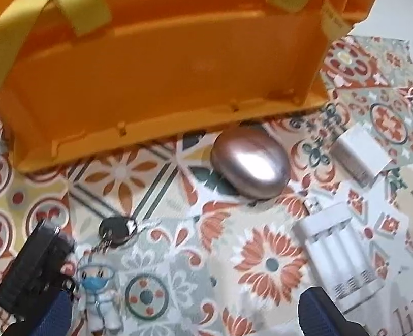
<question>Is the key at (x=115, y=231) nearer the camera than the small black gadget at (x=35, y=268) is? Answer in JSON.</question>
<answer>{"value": false}</answer>
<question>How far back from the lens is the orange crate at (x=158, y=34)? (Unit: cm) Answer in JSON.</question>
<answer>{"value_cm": 16.7}</answer>
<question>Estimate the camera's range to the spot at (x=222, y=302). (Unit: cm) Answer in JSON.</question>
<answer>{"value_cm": 19.8}</answer>
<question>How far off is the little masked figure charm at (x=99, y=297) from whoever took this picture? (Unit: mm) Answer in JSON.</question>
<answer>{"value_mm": 176}</answer>
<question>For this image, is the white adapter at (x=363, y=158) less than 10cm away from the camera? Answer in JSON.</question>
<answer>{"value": false}</answer>
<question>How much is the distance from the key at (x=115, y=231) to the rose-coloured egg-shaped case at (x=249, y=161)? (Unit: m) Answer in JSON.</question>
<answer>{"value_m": 0.107}</answer>
